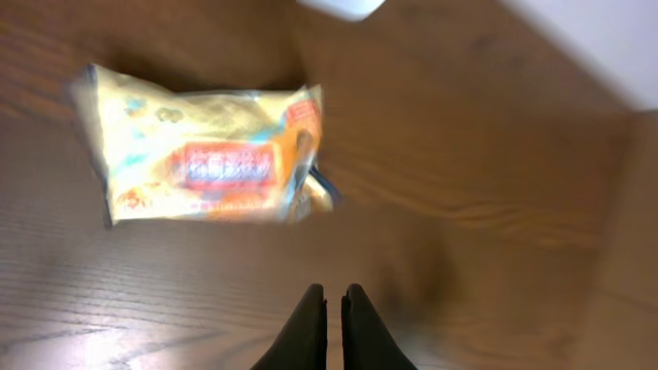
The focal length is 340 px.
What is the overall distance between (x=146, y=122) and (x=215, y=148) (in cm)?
5.9

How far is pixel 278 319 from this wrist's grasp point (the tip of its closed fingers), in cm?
2.4

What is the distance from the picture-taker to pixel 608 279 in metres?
0.76

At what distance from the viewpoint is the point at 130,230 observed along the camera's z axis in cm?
31.6

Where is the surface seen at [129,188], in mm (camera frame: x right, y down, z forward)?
(-179, 2, 293)

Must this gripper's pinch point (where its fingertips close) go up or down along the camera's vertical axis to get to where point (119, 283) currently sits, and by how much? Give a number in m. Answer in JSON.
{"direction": "down", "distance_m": 0.060}

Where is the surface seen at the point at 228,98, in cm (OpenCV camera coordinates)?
(-9.8, -8.3, 31.7)

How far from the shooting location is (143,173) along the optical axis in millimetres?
290

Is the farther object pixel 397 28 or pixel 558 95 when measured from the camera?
pixel 558 95

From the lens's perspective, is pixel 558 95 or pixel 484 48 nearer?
pixel 484 48

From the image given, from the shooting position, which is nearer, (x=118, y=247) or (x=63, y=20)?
(x=63, y=20)

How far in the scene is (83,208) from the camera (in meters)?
0.30

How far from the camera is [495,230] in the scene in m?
0.57

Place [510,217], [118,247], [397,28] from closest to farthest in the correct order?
[118,247] < [397,28] < [510,217]

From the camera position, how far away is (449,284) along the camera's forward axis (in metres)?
0.54

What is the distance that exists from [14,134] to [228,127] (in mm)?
168

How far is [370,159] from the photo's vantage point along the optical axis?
43.3cm

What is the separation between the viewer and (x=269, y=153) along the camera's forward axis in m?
0.33

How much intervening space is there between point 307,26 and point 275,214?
21.4cm

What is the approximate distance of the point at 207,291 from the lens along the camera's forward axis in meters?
0.36

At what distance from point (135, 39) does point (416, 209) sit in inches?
15.30

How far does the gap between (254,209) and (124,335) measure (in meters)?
0.18

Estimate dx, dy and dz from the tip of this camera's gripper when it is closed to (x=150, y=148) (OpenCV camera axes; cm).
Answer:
(-15.4, -6.6, 19.0)

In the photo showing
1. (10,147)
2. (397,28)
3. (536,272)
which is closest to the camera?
(10,147)

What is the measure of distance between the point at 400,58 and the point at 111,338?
1.481 ft

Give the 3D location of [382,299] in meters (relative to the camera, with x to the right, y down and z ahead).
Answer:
(0.073, 0.162, 0.475)

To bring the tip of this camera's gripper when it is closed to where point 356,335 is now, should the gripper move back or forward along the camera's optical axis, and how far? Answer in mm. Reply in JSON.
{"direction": "back", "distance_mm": 27}
